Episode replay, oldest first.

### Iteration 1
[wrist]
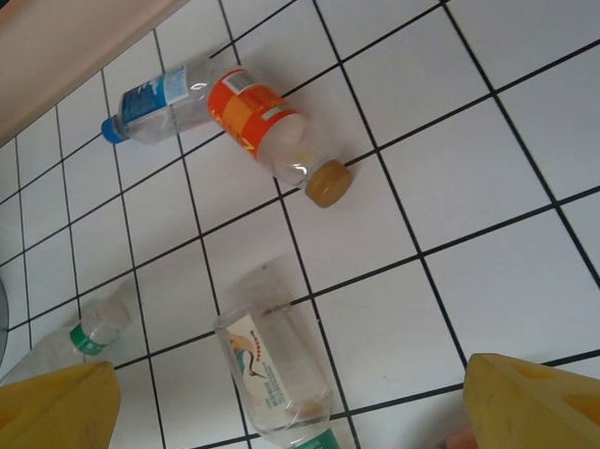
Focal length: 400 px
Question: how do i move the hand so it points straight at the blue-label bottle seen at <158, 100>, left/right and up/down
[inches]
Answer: left by 5.0; up by 0.4

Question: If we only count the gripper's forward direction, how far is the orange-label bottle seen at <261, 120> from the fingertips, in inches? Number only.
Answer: 11.1

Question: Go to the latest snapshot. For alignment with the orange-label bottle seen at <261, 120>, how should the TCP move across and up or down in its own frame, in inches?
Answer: left by 0.7; up by 0.1


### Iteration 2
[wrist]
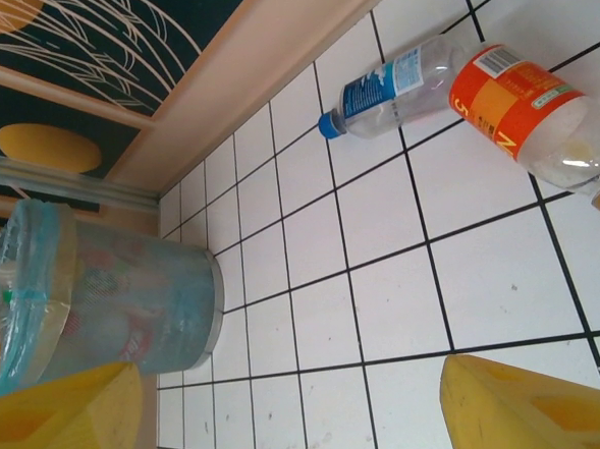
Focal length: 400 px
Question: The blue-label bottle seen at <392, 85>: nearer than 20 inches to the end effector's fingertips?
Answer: Yes.

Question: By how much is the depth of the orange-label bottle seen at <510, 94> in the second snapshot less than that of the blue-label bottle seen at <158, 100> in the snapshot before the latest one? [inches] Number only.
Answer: 5.2

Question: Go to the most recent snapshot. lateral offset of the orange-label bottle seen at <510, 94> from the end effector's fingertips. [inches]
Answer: right by 6.3

